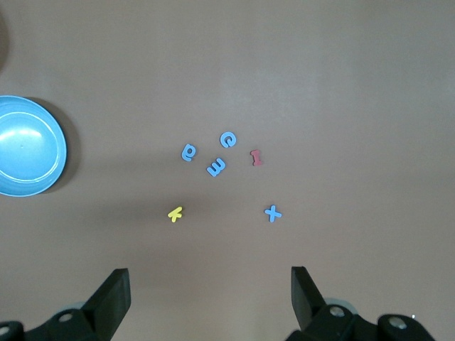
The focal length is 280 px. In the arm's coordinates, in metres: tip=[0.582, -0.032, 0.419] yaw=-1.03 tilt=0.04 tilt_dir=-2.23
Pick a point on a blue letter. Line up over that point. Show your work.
Blue letter: at (218, 167)
Going straight down, the gripper lands at: (219, 170)
Gap right in the picture ≈ -0.002 m
Gap up in the picture ≈ 0.007 m
Picture right, in the arm's axes = (cos(yaw), sin(yaw)) = (cos(-1.03), sin(-1.03)) = (0.515, -0.857)
Picture up, in the arm's axes = (-sin(yaw), cos(yaw)) = (0.857, 0.515)
Move = gap right * picture right + gap up * picture up = -0.002 * (0.515, -0.857) + 0.007 * (0.857, 0.515) = (0.005, 0.005) m
Goal = tip + move = (0.582, -0.032) + (0.005, 0.005) = (0.587, -0.027) m
Distance to move = sqrt(0.005^2 + 0.005^2) = 0.007 m
Lined up before moving (within 0.02 m)? 0.007 < 0.02, so yes
